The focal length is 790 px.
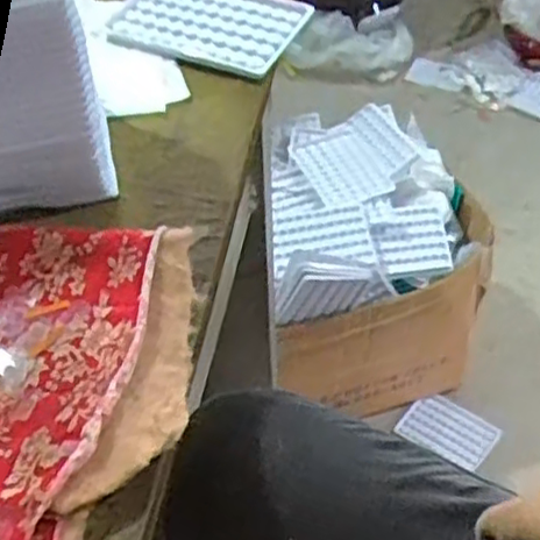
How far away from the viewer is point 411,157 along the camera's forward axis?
0.994 meters

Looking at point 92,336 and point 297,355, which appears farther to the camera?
point 297,355

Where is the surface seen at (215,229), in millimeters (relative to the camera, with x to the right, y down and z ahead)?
(-30, -22, 442)

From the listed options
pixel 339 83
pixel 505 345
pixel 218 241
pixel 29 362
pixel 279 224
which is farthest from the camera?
pixel 339 83

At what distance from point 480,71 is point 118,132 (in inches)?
55.55

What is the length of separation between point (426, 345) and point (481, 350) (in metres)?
0.205

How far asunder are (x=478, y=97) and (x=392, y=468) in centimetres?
140.6

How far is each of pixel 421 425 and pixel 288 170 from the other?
41.5cm

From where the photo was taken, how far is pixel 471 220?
3.422 feet

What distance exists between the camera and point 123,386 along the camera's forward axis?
1.147 ft

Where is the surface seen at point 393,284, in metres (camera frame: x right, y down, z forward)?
(0.151, 0.018, 0.963)

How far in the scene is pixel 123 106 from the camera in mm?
517

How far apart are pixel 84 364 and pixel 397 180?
682mm

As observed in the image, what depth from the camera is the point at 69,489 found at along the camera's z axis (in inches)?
12.62

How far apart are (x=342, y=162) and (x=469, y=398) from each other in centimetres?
42.0

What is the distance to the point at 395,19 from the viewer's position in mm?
1732

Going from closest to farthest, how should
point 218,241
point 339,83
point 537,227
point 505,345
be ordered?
point 218,241 < point 505,345 < point 537,227 < point 339,83

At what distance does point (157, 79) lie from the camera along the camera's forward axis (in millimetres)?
533

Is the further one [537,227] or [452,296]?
[537,227]

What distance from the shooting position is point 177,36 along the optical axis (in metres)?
0.551

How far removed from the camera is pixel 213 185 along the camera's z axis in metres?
0.465

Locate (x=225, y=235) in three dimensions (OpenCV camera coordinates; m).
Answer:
(-0.025, -0.019, 0.441)

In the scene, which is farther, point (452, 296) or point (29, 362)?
point (452, 296)
